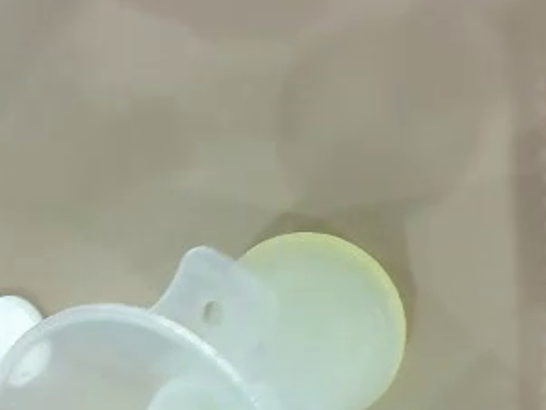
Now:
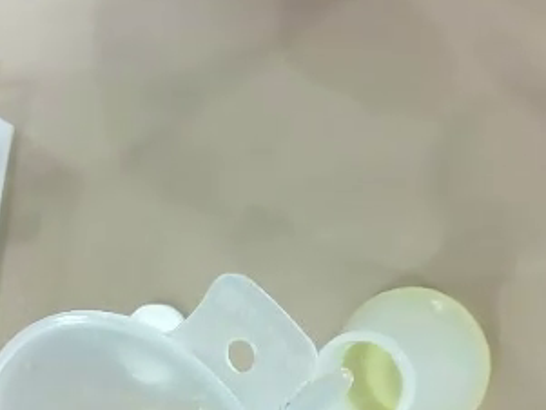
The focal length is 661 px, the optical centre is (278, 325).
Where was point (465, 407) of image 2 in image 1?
[381, 381]
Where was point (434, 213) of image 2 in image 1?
[310, 134]
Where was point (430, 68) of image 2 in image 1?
out of view
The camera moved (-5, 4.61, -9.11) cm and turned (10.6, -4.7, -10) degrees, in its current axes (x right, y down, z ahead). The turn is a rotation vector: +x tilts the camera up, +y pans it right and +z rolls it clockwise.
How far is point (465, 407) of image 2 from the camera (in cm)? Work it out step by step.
In image 1: (381, 381)
Lens distortion: small
With the camera's turn undone = (381, 381) rotated by (-10.6, 4.7, 10) degrees = (419, 532)
Shift in y = 532 - 407 = 125 px
Pixels from centre = 532 - 325 = 207 px
Depth = (focal length * move down - pixels from centre * move ahead) / shift = (661 * 4.61 - 207 * (-9.11)) / 125 = (3047.21 - (-1885.77)) / 125 = 4932.98 / 125 = 39.5 cm
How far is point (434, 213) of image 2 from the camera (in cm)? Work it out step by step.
In image 1: (310, 134)
Lens distortion: too large to triangulate
Estimated depth ≈ 44.0 cm
